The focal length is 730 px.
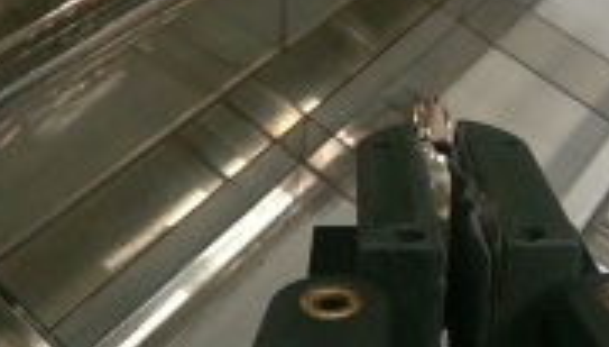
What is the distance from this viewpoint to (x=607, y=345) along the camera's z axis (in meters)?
0.064

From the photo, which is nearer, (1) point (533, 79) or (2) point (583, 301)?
(2) point (583, 301)

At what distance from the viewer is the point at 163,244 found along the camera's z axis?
0.686ft

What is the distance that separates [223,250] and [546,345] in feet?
0.467

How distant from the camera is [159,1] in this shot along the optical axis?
11.9 cm

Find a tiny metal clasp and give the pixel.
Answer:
[428,116]

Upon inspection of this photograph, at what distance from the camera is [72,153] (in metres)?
0.123

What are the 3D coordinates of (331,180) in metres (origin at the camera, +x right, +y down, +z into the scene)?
(0.009, 0.002, 0.220)

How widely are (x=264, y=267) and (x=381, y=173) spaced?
0.119m

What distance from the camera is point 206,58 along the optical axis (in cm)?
13.7

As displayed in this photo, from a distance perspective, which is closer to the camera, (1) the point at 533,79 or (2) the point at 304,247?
(2) the point at 304,247

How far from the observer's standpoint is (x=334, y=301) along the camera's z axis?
73mm

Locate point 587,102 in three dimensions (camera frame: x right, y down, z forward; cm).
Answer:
(10.0, -2.5, 25.0)

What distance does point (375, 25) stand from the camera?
18.2 cm

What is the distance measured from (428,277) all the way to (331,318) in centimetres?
1.4

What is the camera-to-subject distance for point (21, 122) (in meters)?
0.111

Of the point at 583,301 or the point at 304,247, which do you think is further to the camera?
the point at 304,247
